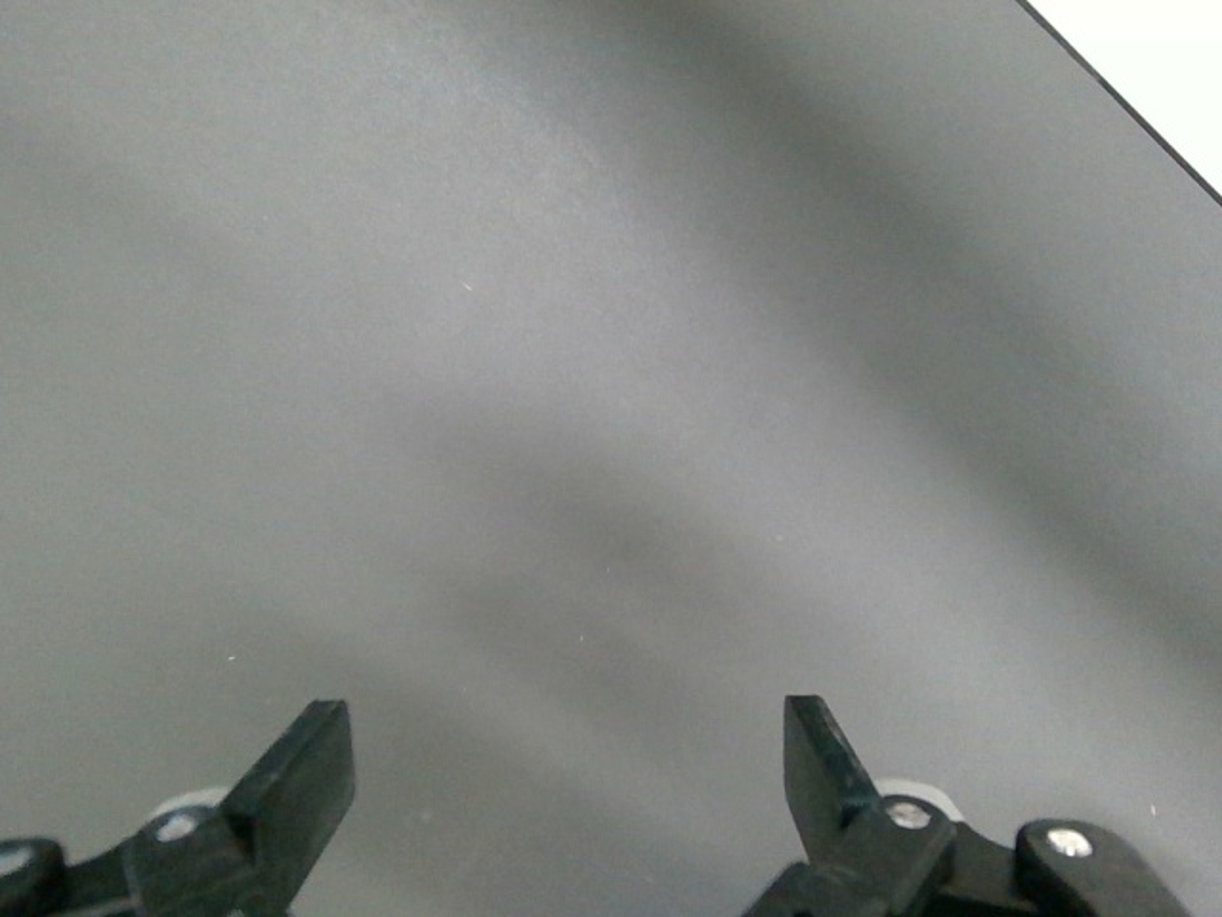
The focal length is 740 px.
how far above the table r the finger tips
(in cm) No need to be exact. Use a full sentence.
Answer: The tool tip's height over the table is 27 centimeters.
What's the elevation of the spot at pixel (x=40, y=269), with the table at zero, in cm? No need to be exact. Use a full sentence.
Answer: Measured up from the table, the spot at pixel (x=40, y=269) is at 0 centimeters.
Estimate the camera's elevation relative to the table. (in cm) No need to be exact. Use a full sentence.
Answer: The lens's height over the table is 42 centimeters.
